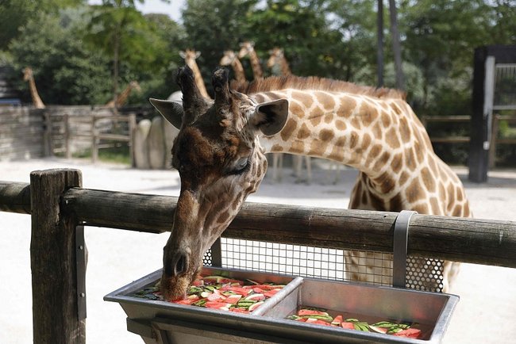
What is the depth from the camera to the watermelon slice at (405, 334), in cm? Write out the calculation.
Edges: (395, 332), (420, 336)
Real span across the line of sight ≈ 6.9 cm
Span in the image = √((420 - 395)² + (336 - 332)²) = 25 px
Focal length ≈ 560 px
Depth = focal length · real span / span in the image = 560 · 6.9 / 25 = 154.6 cm
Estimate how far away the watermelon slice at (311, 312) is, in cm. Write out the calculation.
Edges: (297, 312), (327, 312)
Real span across the line of sight ≈ 9.2 cm
Span in the image = 327 - 297 = 30 px
Depth = focal length · real span / span in the image = 560 · 9.2 / 30 = 171.7 cm
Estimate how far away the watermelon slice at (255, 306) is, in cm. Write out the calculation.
Edges: (248, 311), (263, 301)
Real span across the line of sight ≈ 5.3 cm
Span in the image = √((263 - 248)² + (311 - 301)²) = 18 px
Depth = focal length · real span / span in the image = 560 · 5.3 / 18 = 164.9 cm
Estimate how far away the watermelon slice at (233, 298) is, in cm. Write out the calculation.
Edges: (225, 299), (241, 299)
Real span across the line of sight ≈ 4.8 cm
Span in the image = 241 - 225 = 16 px
Depth = focal length · real span / span in the image = 560 · 4.8 / 16 = 168.0 cm
